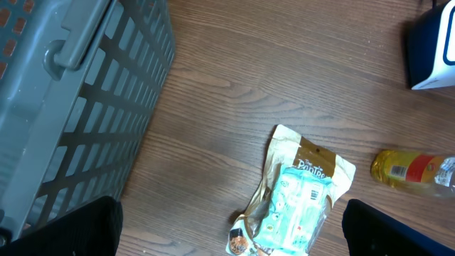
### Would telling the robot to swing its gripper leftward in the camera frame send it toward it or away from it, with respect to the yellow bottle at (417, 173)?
away from it

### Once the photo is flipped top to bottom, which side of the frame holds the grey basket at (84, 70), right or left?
left

